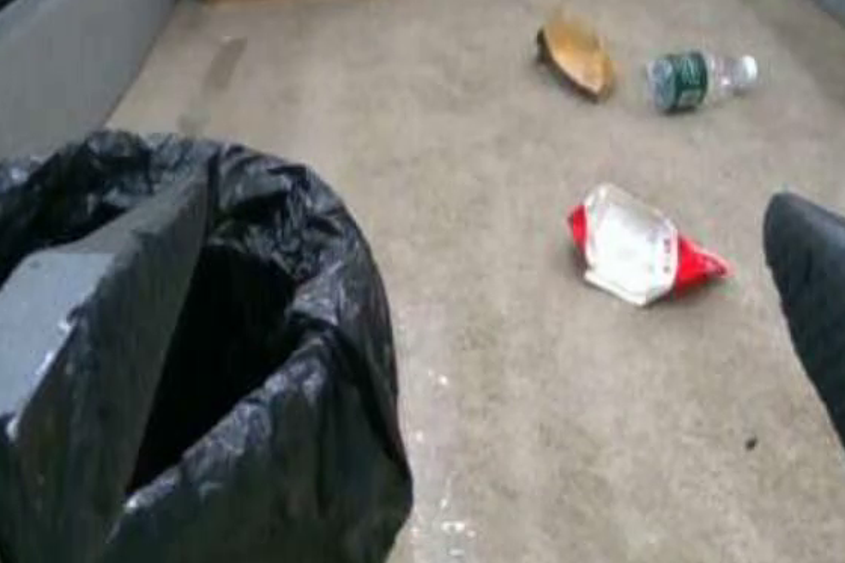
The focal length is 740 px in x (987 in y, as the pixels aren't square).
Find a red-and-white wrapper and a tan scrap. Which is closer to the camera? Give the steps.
Red-and-white wrapper: at (639, 245), depth ≈ 76.1 cm
Tan scrap: at (575, 53), depth ≈ 114.9 cm
Depths: 76.1 < 114.9
Answer: red-and-white wrapper
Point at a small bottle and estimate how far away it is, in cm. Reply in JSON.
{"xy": [694, 79], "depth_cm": 104.8}
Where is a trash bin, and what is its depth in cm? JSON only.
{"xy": [293, 521], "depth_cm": 25.3}
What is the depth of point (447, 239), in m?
0.866
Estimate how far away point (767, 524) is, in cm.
56.4
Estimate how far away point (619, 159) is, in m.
0.985
